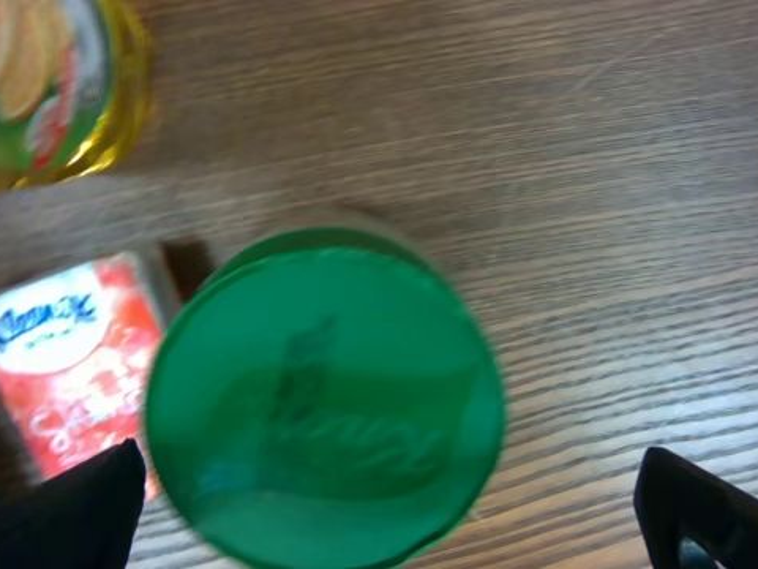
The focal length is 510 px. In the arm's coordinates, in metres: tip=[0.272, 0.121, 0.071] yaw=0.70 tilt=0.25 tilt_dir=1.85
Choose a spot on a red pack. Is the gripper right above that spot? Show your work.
Red pack: at (59, 337)
Going straight down, the gripper lands at: (388, 471)
Offset right in the image ≈ -0.086 m
Offset up in the image ≈ 0.010 m
Image right, in the arm's axes = (cos(yaw), sin(yaw)) = (cos(0.70), sin(0.70)) = (0.765, 0.644)
Image up, in the arm's axes = (-sin(yaw), cos(yaw)) = (-0.644, 0.765)
Move = offset right · image right + offset up · image up = -0.086 · (0.765, 0.644) + 0.010 · (-0.644, 0.765) = (-0.072, -0.048) m
Target = tip + move = (0.272, 0.121) + (-0.072, -0.048) = (0.200, 0.073) m
Distance to move = √((-0.072)² + (-0.048)²) = 0.087 m
Lined up (within 0.02 m)? 0.087 ≥ 0.02, so no
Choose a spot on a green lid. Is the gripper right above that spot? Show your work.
Green lid: at (326, 402)
Going straight down, the gripper lands at: (388, 471)
Offset right in the image ≈ -0.011 m
Offset up in the image ≈ 0.013 m
Image right, in the arm's axes = (cos(yaw), sin(yaw)) = (cos(0.70), sin(0.70)) = (0.765, 0.644)
Image up, in the arm's axes = (-sin(yaw), cos(yaw)) = (-0.644, 0.765)
Move = offset right · image right + offset up · image up = -0.011 · (0.765, 0.644) + 0.013 · (-0.644, 0.765) = (-0.017, 0.003) m
Target = tip + move = (0.272, 0.121) + (-0.017, 0.003) = (0.255, 0.124) m
Distance to move = √((-0.017)² + 0.003²) = 0.017 m
Lined up (within 0.02 m)? 0.017 < 0.02, so yes
